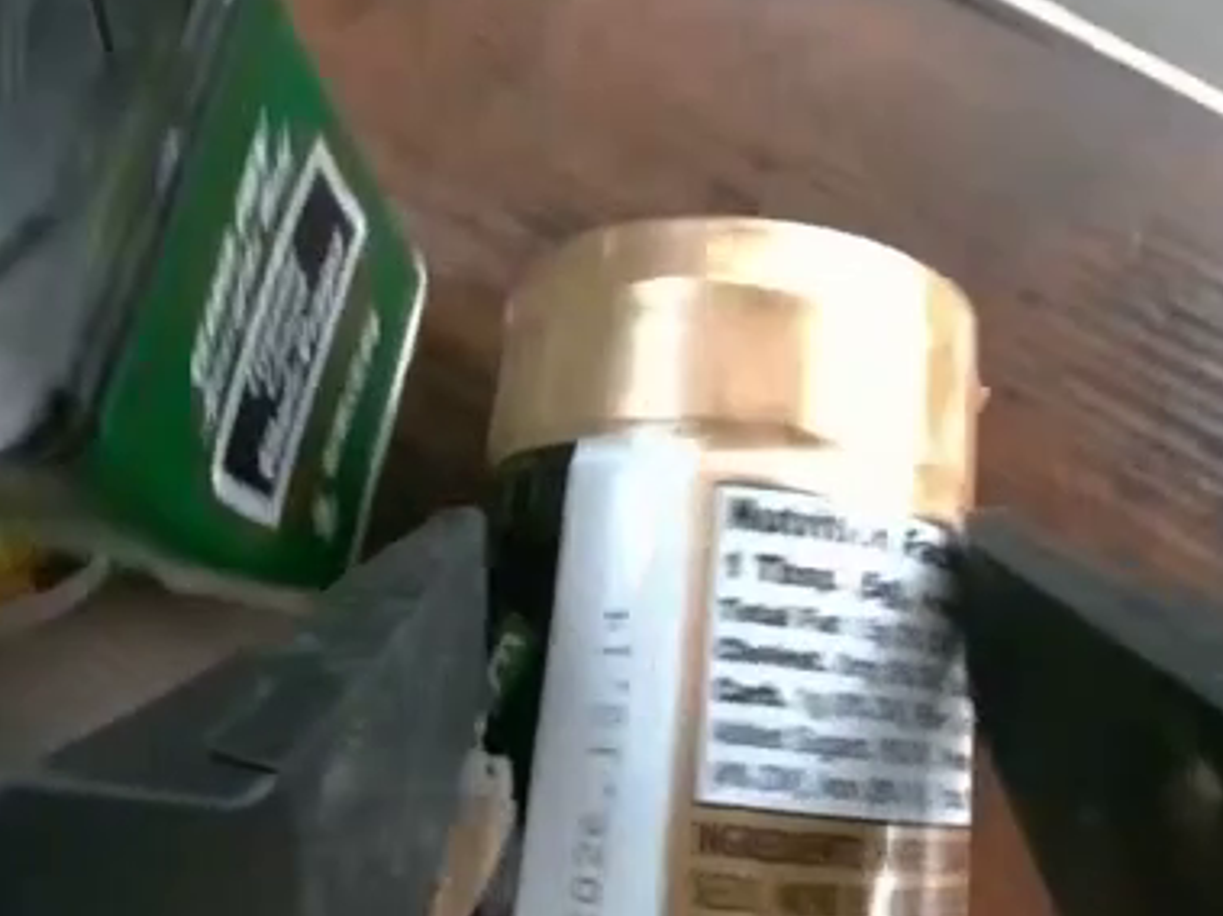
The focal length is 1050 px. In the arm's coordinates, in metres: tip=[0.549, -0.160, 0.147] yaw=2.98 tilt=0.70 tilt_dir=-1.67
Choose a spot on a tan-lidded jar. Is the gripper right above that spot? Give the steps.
Tan-lidded jar: pixel (734, 604)
Where the gripper would land: (727, 556)
Error right in the picture ≈ 0.000 m
Error up in the picture ≈ -0.007 m
Picture right, in the arm's axes = (cos(yaw), sin(yaw)) = (cos(2.98), sin(2.98)) = (-0.987, 0.161)
Picture up, in the arm's axes = (-sin(yaw), cos(yaw)) = (-0.161, -0.987)
Move = error right * picture right + error up * picture up = 0.000 * (-0.987, 0.161) + (-0.007) * (-0.161, -0.987) = (0.001, 0.007) m
New position = tip + move = (0.549, -0.160) + (0.001, 0.007) = (0.550, -0.153) m
Length of the move = sqrt(0.001^2 + 0.007^2) = 0.007 m
Lined up (within 0.02 m)? 0.007 < 0.02, so yes
